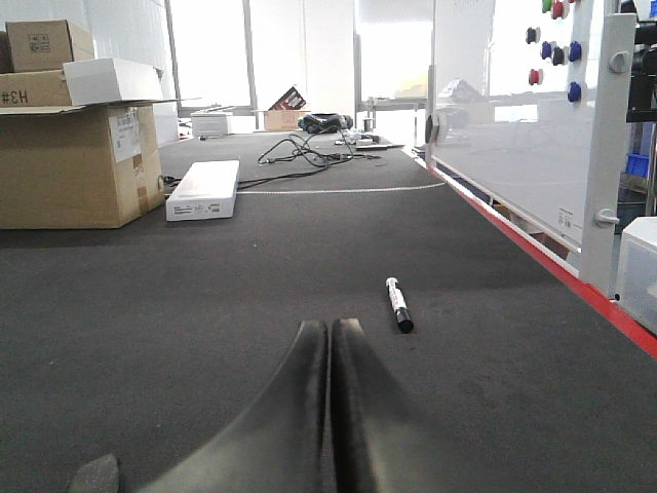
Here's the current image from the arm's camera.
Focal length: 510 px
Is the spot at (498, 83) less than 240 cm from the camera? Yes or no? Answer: yes
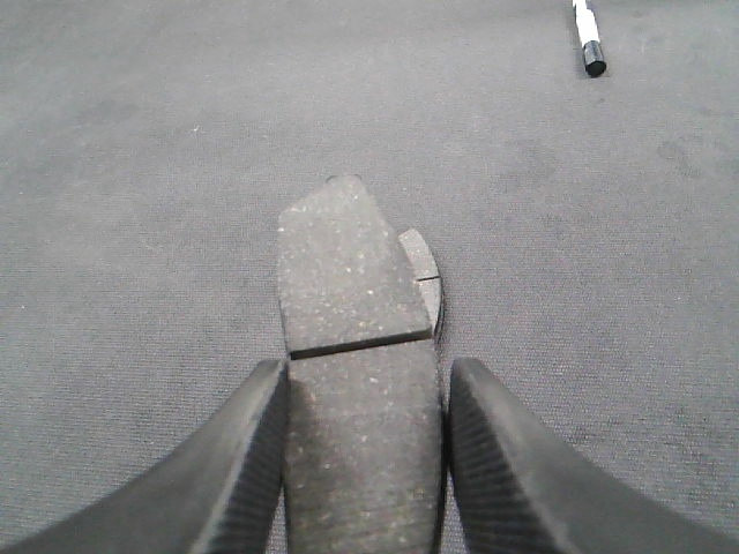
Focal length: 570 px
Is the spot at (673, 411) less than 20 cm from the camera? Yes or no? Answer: no
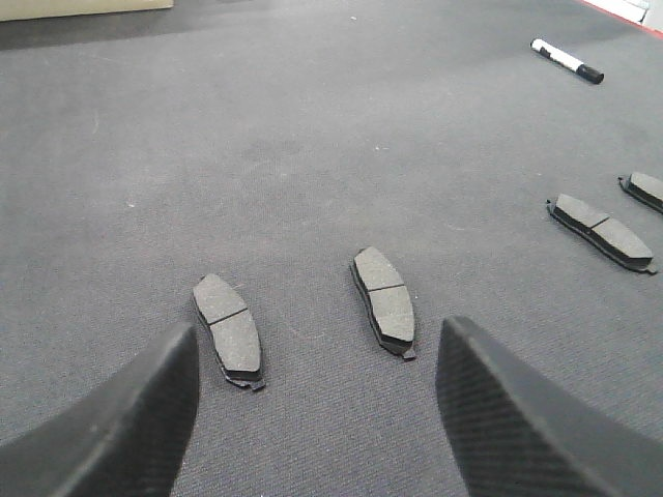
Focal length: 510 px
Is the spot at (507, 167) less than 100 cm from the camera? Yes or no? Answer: yes
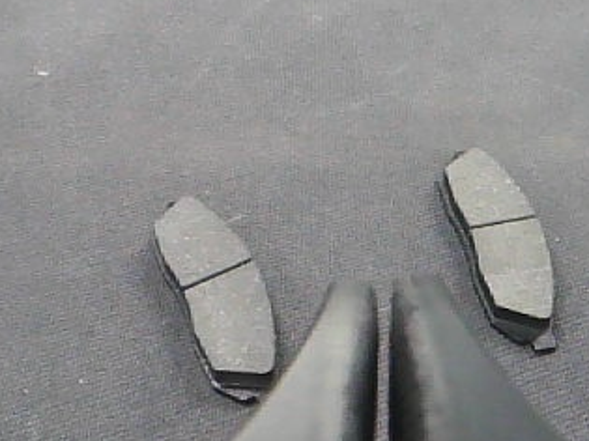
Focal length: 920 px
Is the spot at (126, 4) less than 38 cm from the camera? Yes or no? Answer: no
